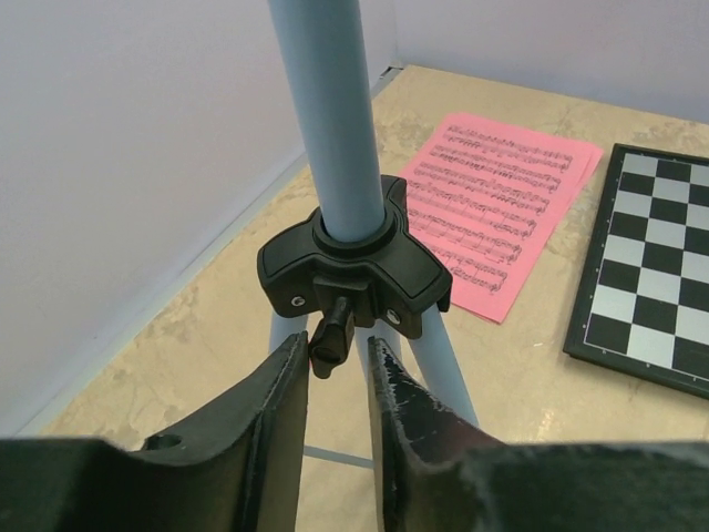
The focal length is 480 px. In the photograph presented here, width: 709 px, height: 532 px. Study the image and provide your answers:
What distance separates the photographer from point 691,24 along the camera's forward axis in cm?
57.3

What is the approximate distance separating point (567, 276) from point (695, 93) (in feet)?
1.163

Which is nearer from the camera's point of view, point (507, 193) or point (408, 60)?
point (507, 193)

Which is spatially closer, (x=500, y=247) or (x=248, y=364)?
(x=248, y=364)

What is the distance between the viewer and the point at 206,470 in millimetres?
55

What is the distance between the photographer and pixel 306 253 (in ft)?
0.445

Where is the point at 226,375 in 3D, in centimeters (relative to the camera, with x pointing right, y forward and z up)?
(-12.8, 47.9, -11.0)

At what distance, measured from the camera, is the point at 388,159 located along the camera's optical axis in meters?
0.664

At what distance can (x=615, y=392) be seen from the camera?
41.4 centimetres

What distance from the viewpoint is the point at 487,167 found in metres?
0.623

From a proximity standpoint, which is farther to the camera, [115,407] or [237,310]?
[237,310]

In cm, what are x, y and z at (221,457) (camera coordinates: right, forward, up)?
(-1.7, 6.1, -2.5)

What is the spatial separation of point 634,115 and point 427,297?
2.224ft

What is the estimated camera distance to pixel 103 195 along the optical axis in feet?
1.591

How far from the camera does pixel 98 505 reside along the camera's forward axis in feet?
0.121

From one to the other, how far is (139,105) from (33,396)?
314 mm

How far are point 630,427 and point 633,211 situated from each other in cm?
24.4

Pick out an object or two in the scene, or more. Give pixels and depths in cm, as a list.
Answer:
- black tripod collar (351, 266): 13.2 cm
- small black knob (329, 345): 13.1 cm
